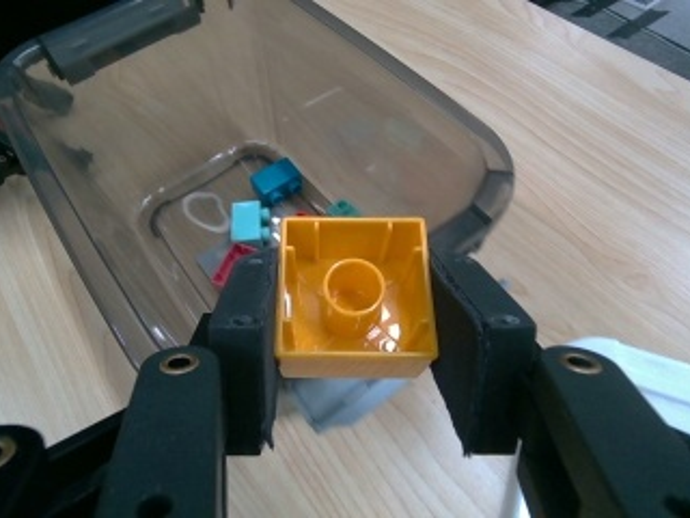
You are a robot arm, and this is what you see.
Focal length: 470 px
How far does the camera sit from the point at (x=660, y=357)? 26.8 centimetres
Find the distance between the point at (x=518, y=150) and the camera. 36.2 centimetres
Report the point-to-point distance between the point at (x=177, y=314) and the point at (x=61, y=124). 13.5 centimetres
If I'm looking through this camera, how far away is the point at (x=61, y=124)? 26.9 centimetres
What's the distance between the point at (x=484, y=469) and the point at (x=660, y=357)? 11.7 centimetres
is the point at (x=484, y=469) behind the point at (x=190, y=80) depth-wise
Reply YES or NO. NO
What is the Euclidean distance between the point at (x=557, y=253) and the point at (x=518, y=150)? 9.2 centimetres
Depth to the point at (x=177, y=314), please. 29.6 centimetres
